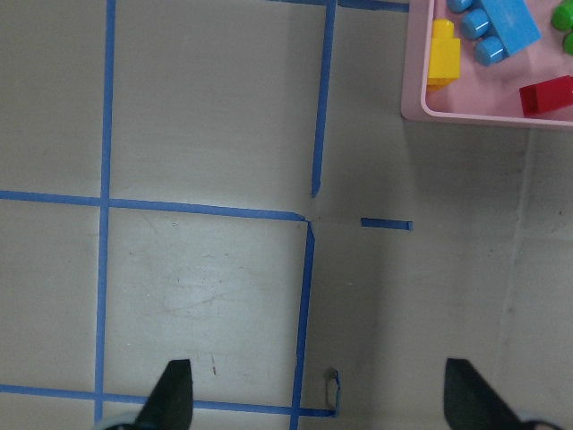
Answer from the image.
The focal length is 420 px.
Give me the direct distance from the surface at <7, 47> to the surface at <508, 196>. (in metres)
0.588 m.
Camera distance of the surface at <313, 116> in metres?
0.467 m.
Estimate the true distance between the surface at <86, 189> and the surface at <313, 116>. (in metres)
0.272 m.
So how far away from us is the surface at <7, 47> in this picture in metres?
0.457 m.
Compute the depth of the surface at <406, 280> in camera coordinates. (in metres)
0.488 m.
